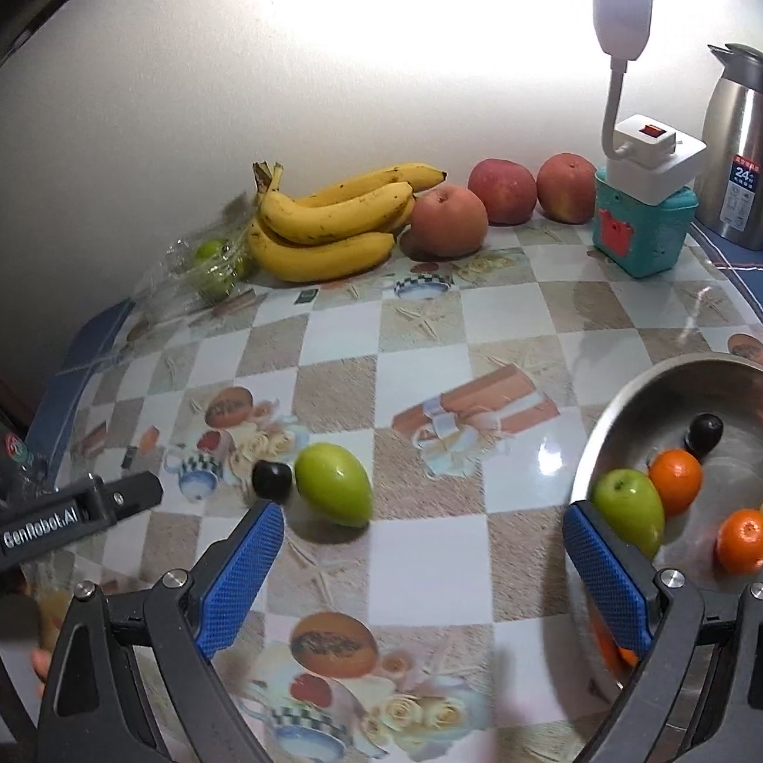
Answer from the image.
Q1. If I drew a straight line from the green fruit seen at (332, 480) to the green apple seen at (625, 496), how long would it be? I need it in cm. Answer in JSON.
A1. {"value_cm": 14.8}

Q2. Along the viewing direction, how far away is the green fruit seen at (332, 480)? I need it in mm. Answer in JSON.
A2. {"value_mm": 186}

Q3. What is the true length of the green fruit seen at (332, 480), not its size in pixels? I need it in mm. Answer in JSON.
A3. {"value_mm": 54}

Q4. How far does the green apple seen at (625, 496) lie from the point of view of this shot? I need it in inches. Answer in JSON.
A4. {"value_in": 5.6}

